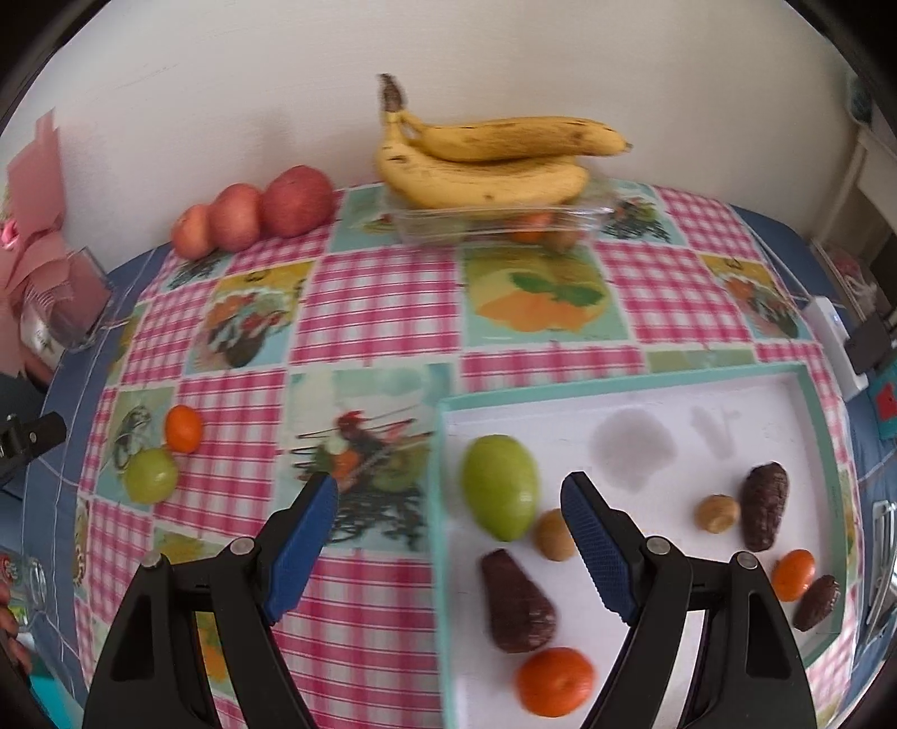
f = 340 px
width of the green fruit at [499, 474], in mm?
36
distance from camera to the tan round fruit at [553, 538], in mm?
145
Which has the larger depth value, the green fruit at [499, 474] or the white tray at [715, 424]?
white tray
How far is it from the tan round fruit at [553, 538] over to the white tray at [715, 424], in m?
0.140
